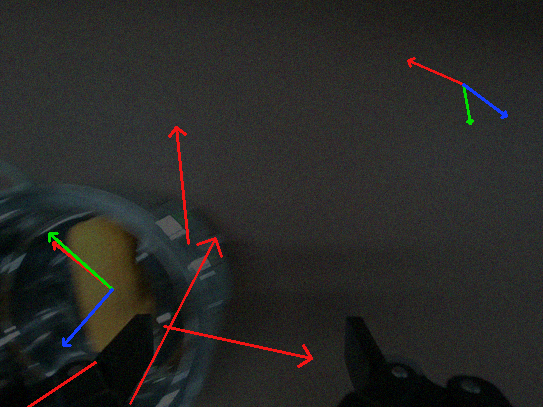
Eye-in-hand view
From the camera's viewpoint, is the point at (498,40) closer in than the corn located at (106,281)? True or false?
false

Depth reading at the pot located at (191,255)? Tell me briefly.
Maybe 0.27 m.

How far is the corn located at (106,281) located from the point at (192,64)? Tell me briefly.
About 0.26 m.

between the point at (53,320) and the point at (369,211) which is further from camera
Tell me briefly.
The point at (369,211).

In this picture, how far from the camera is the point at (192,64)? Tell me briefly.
0.39 m, roughly.

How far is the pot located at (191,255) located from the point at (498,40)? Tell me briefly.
Straight line: 0.46 m.

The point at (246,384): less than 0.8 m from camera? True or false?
true

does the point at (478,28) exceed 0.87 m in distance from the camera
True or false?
false

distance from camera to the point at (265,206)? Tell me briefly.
0.40 m from the camera.

